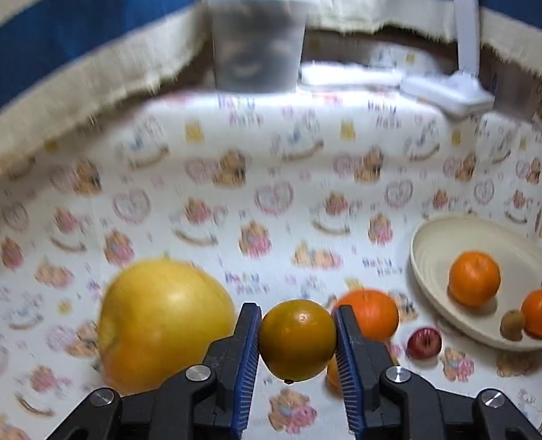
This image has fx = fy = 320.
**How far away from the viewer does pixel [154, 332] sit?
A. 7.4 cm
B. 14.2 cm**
B

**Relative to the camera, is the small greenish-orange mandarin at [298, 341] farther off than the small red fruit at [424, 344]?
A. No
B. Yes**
A

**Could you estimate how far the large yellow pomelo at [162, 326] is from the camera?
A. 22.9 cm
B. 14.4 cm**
B

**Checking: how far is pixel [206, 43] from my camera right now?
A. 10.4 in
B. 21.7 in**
A

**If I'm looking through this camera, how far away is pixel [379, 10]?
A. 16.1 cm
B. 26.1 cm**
B

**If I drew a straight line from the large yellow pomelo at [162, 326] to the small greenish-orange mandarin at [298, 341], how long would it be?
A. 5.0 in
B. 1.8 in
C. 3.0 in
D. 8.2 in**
C

